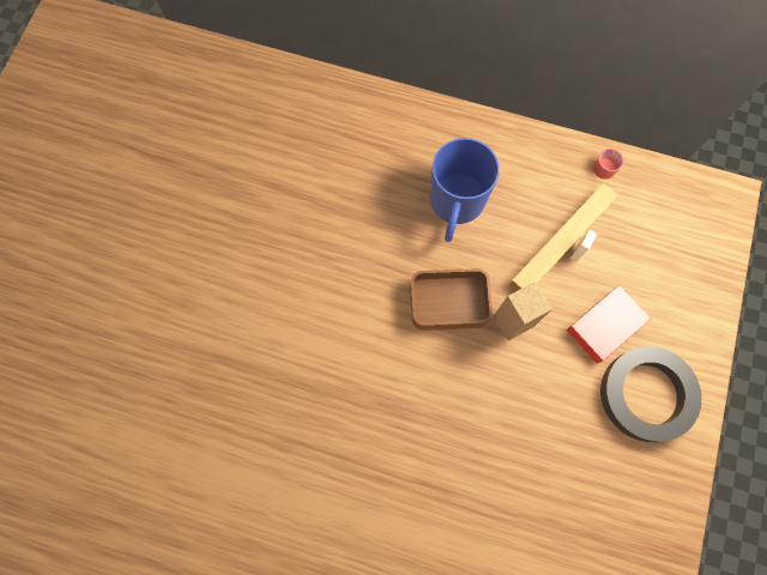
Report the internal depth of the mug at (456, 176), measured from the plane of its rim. 3.5 inches
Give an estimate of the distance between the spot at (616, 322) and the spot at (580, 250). 4.0 inches
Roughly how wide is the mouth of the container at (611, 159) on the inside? 1.2 inches
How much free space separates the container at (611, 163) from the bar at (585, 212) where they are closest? 0.7 inches
